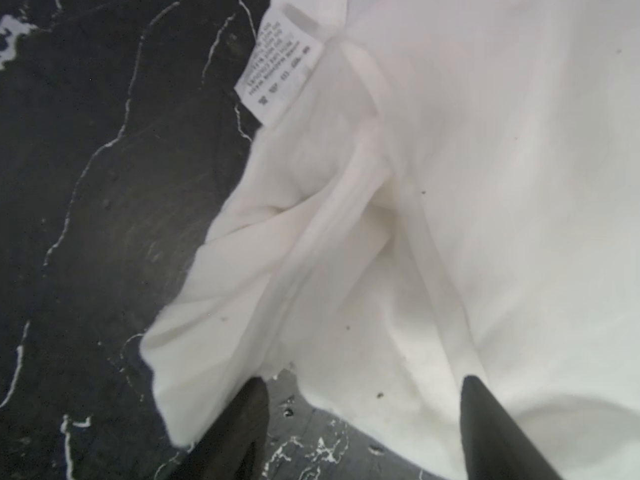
approx. length of the small sewn label = 1.2 inches.
the small sewn label physical width = 0.9 inches.
distance camera to the table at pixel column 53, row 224 = 5.0 inches.
depth to the small sewn label = 4.5 inches.
